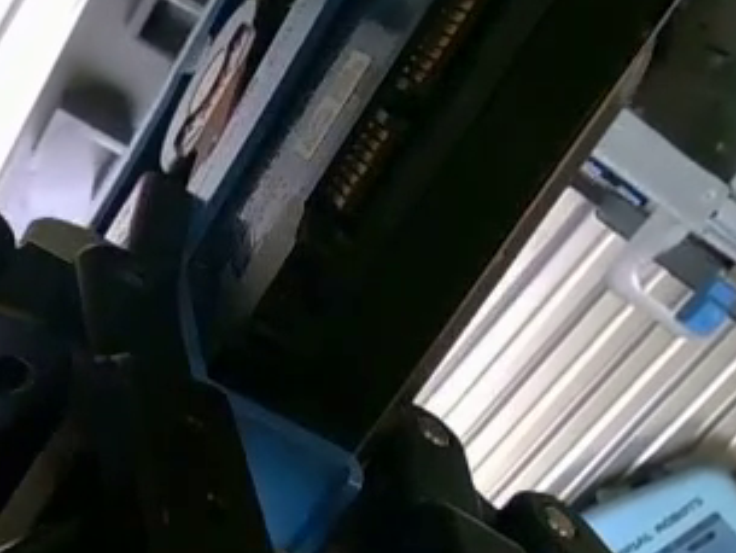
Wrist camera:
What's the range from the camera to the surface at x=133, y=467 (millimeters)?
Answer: 80 millimeters.
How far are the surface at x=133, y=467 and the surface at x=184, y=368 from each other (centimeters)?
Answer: 2.1 centimeters.
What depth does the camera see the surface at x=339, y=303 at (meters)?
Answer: 0.115 meters.
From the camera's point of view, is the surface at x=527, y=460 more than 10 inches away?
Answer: Yes.
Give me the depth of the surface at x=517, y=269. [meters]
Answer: 0.531 meters.
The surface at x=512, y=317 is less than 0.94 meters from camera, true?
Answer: Yes.
